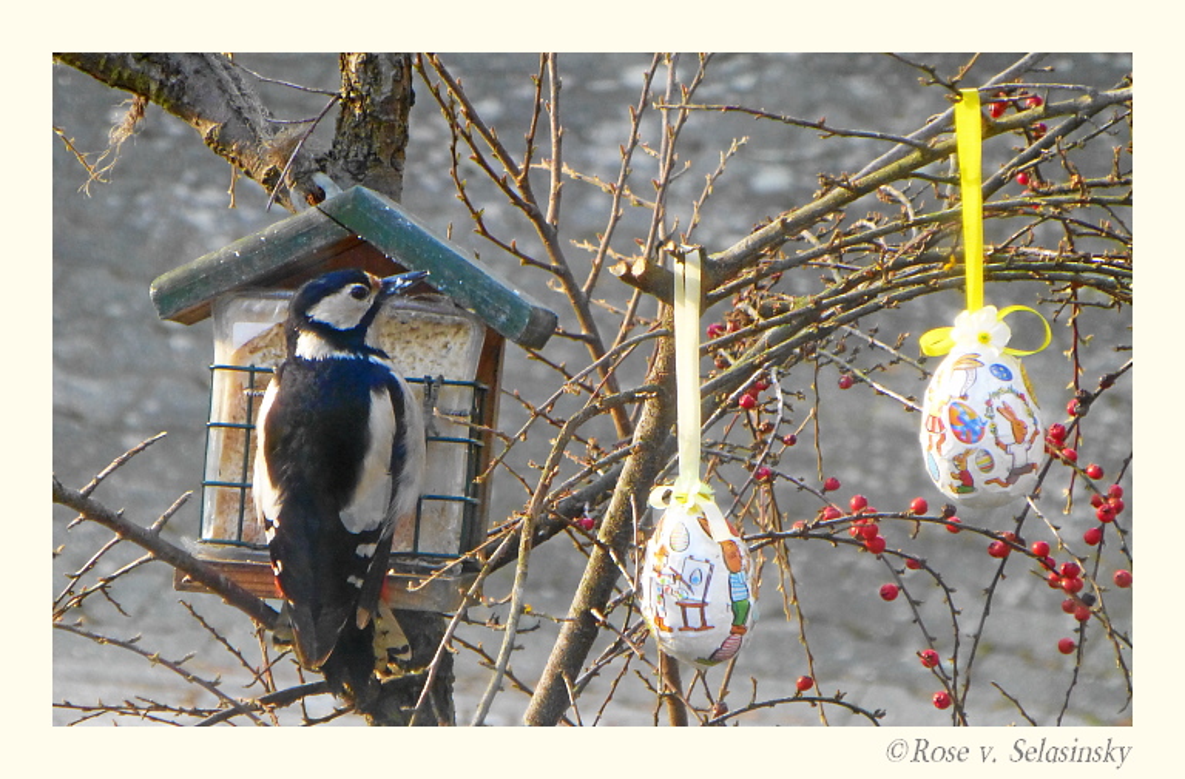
width of the wooden bird feeder in scene: 20 cm
larger_object the painted egg with yellow ribbon seen at (980, 412) or the hanging loop of ribbon seen at (971, 192): the hanging loop of ribbon
object width the painted egg with yellow ribbon seen at (980, 412): 6 cm
the great spotted woodpecker_width: 9 cm
